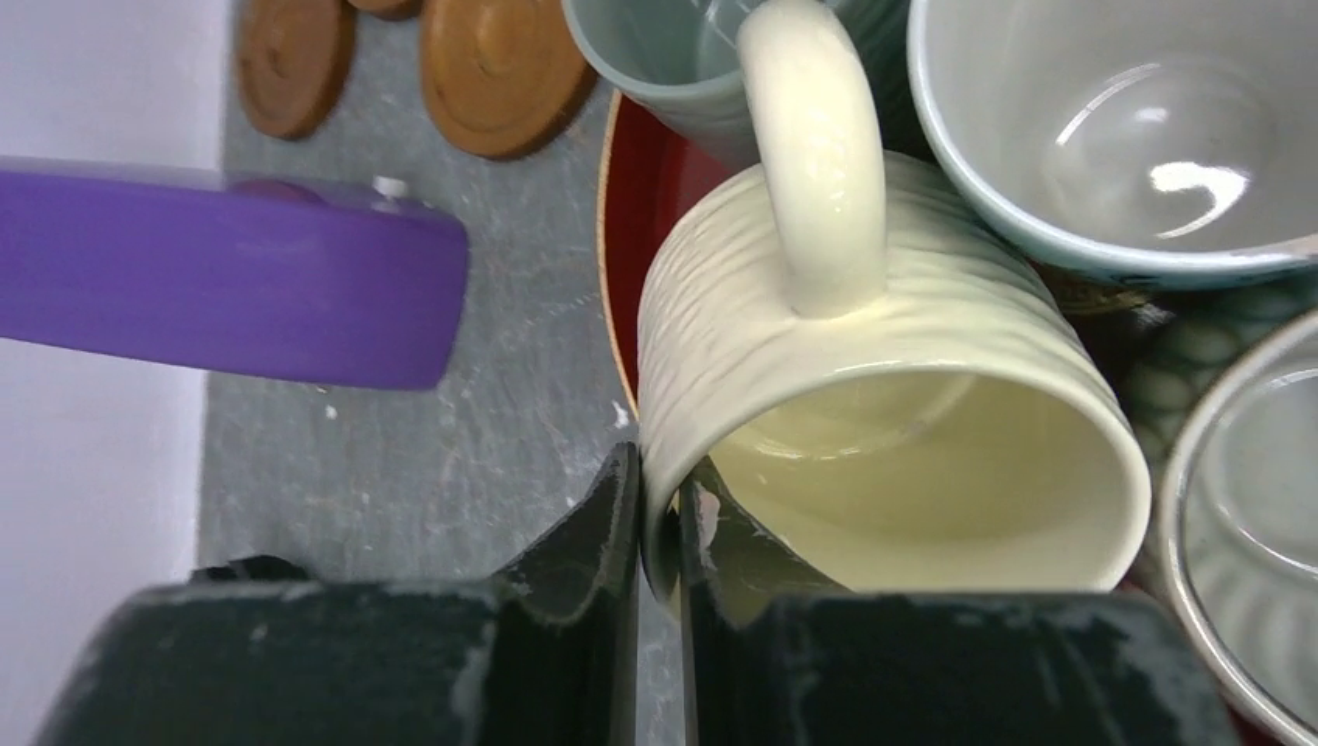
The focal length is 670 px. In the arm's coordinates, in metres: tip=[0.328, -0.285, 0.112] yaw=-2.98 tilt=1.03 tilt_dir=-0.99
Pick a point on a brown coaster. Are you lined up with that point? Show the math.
Brown coaster: at (505, 70)
Going straight down, the gripper lands at: (822, 432)
Offset right in the picture ≈ -0.139 m
Offset up in the picture ≈ 0.156 m
Picture right, in the arm's axes = (cos(yaw), sin(yaw)) = (cos(-2.98), sin(-2.98)) = (-0.987, -0.161)
Picture up, in the arm's axes = (-sin(yaw), cos(yaw)) = (0.161, -0.987)
Move = offset right * picture right + offset up * picture up = -0.139 * (-0.987, -0.161) + 0.156 * (0.161, -0.987) = (0.162, -0.132) m
Goal = tip + move = (0.328, -0.285) + (0.162, -0.132) = (0.490, -0.417) m
Length of the move = sqrt(0.162^2 + (-0.132)^2) = 0.209 m
Lined up (within 0.02 m)? 0.209 >= 0.02, so no
